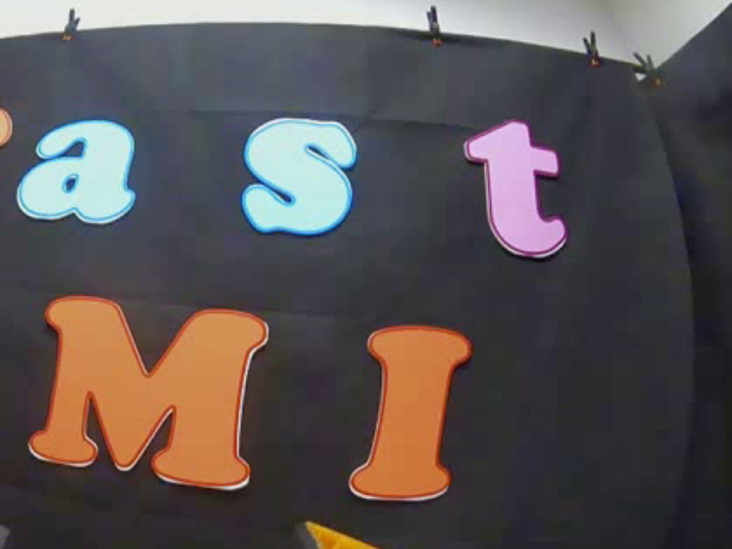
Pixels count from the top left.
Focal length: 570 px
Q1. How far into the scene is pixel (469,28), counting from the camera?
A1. 49.8 in

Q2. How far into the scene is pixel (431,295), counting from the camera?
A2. 34.6 in

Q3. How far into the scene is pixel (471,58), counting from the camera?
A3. 42.2 in

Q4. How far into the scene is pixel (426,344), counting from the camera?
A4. 33.4 in

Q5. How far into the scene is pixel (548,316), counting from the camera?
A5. 35.3 in

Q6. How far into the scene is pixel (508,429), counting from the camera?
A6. 32.5 in

